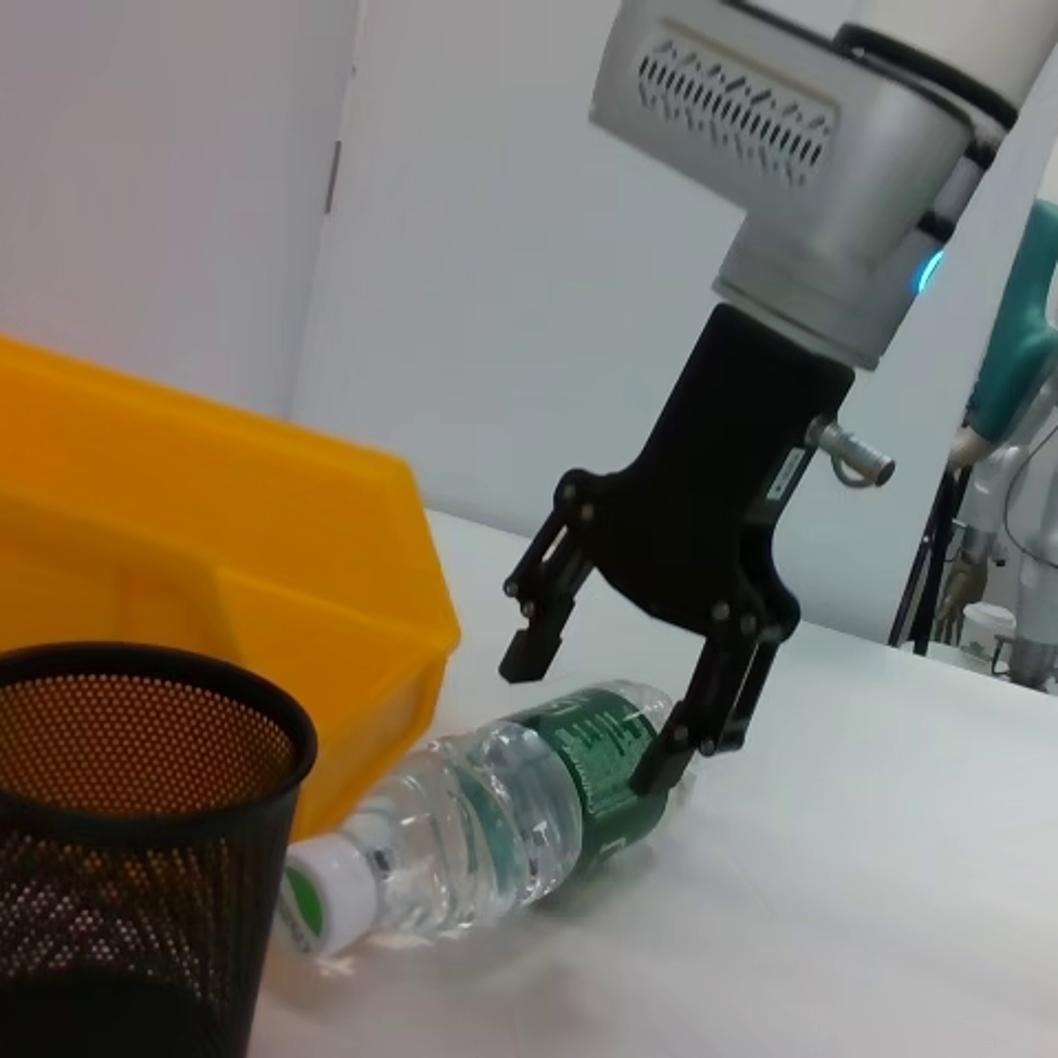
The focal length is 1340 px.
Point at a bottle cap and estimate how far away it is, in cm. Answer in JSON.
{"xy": [327, 909], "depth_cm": 36.9}
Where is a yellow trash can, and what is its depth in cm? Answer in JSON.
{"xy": [126, 560], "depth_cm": 37.1}
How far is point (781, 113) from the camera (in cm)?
32.3
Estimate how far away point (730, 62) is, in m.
0.33
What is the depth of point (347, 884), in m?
0.37
